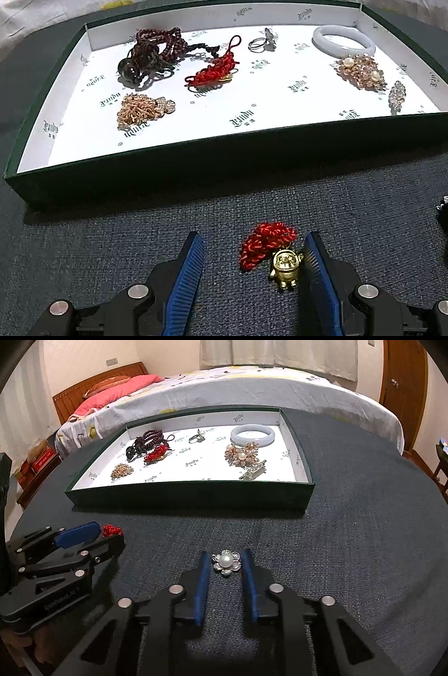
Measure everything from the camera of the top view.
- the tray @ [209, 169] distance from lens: 13.6 cm.
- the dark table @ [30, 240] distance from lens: 11.7 cm.
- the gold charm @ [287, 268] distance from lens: 11.7 cm.
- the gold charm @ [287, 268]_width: 1.3 cm.
